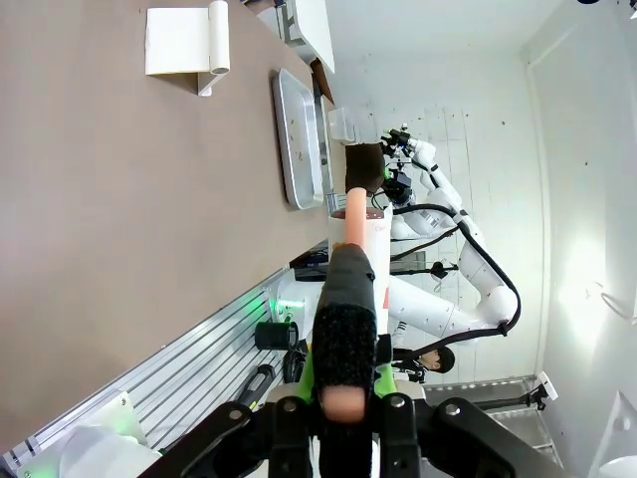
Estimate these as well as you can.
Q1. Judging by depth only, is the spot at pixel (288, 100) nearer to the viewer than the spot at pixel (509, 366)?
(A) No (B) Yes
A1. (B) Yes

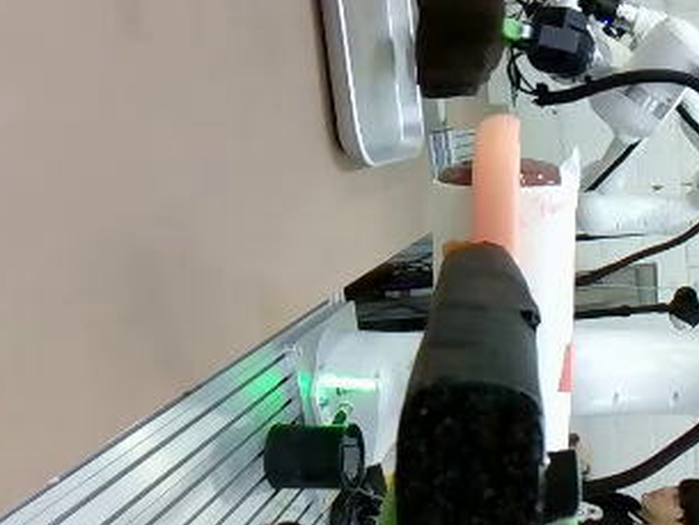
Q2. Judging by depth only, is the spot at pixel (383, 425) nearer to the viewer than the spot at pixel (168, 324)?
(A) Yes (B) No
A2. (B) No

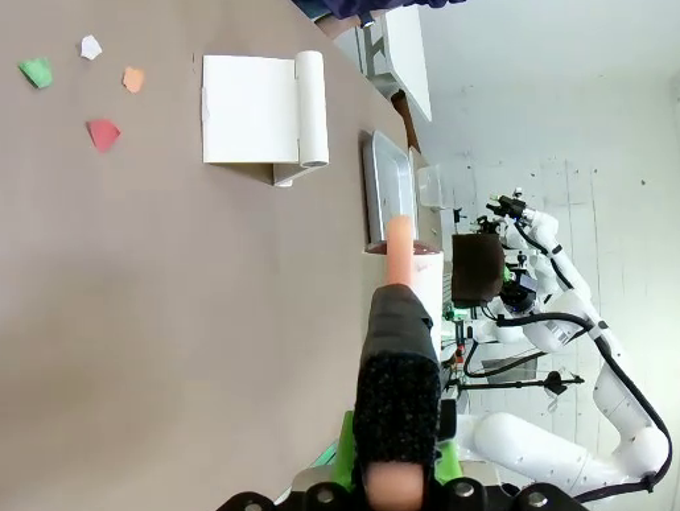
Q3. Judging by depth only, is the spot at pixel (637, 170) nearer to the viewer than the spot at pixel (13, 456)?
(A) No (B) Yes
A3. (A) No

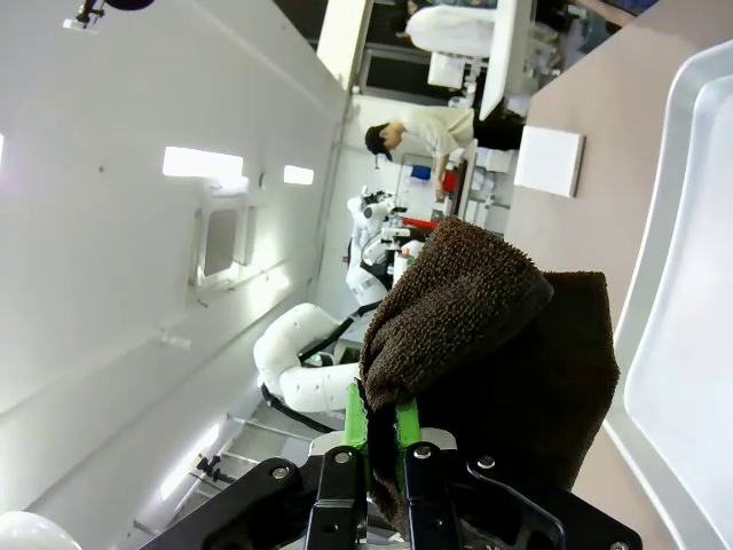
Q4. Judging by depth only, is the spot at pixel (282, 127) nearer to the viewer than the spot at pixel (460, 22)?
(A) Yes (B) No
A4. (B) No

